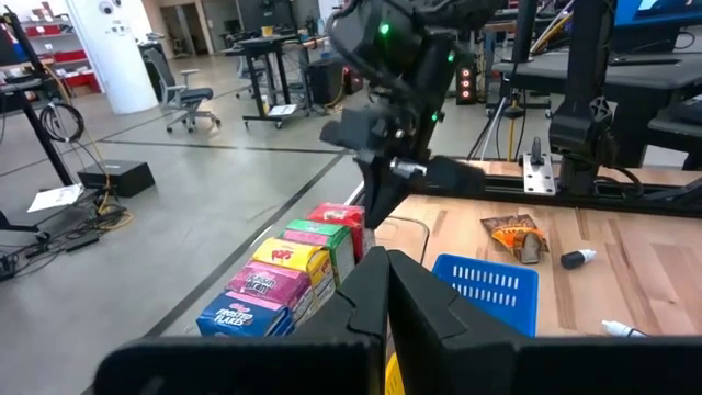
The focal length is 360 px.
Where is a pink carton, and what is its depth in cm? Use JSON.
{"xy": [271, 283], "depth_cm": 32.1}
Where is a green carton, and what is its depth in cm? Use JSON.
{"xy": [308, 232], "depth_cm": 38.8}
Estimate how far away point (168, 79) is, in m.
4.861
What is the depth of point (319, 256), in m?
0.352
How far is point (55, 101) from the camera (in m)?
2.683
